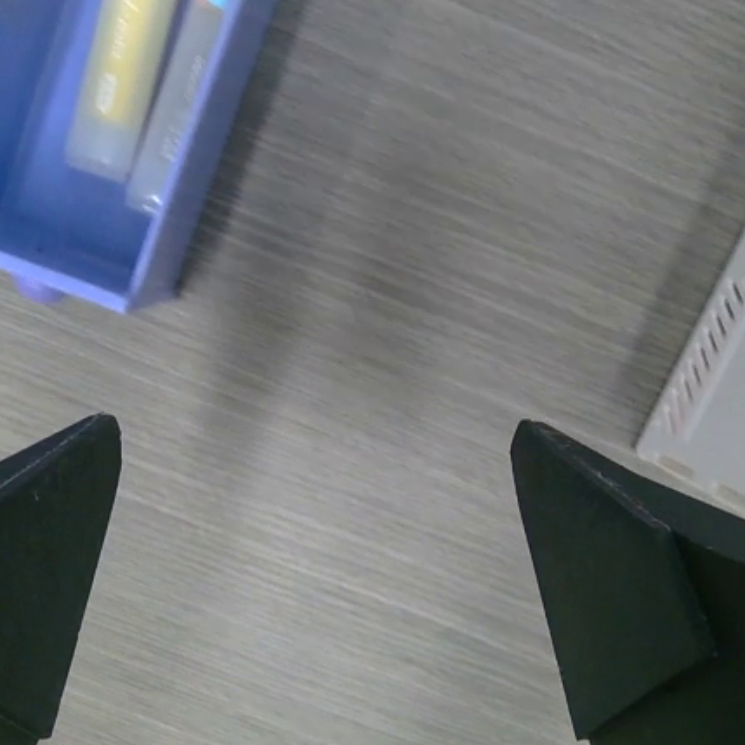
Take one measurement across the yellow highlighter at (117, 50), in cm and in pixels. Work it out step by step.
Real span: about 2.3 cm
Endpoints: (94, 44), (160, 61)
Span in the image = sqrt((160 - 94)^2 + (61 - 44)^2) = 68 px
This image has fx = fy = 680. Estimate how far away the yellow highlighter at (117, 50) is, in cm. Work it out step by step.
Distance = focal length * real span / span in the image = 680 * 2.3 / 68 = 23.0 cm
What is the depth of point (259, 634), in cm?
26.9
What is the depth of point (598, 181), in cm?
25.3
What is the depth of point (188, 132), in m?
0.180
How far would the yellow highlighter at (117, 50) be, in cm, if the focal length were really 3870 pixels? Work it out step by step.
Distance = focal length * real span / span in the image = 3870 * 2.3 / 68 = 130.9 cm
